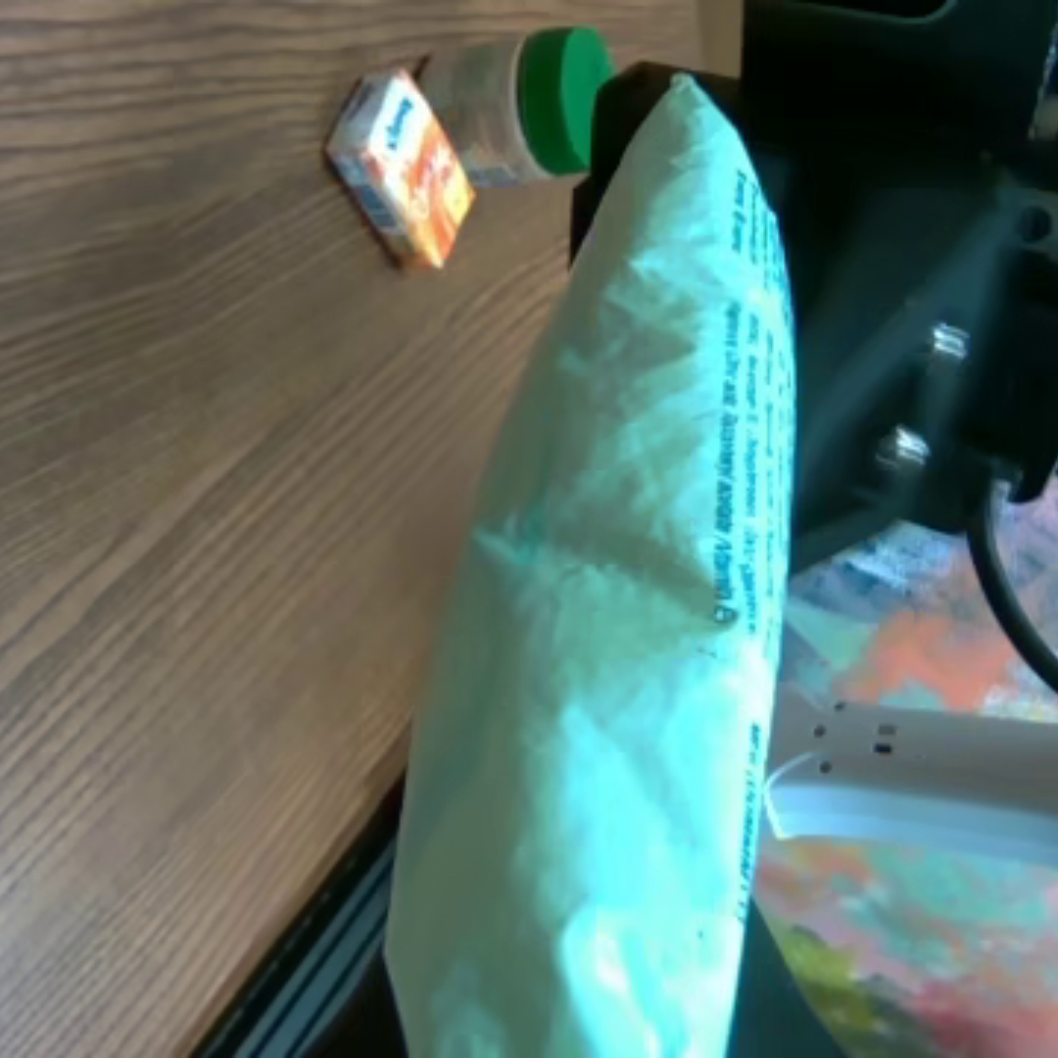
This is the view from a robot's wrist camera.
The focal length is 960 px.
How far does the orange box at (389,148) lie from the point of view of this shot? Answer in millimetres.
413 millimetres

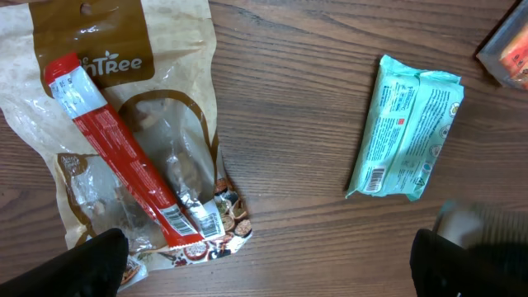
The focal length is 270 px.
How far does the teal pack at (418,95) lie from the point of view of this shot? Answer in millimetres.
216 millimetres

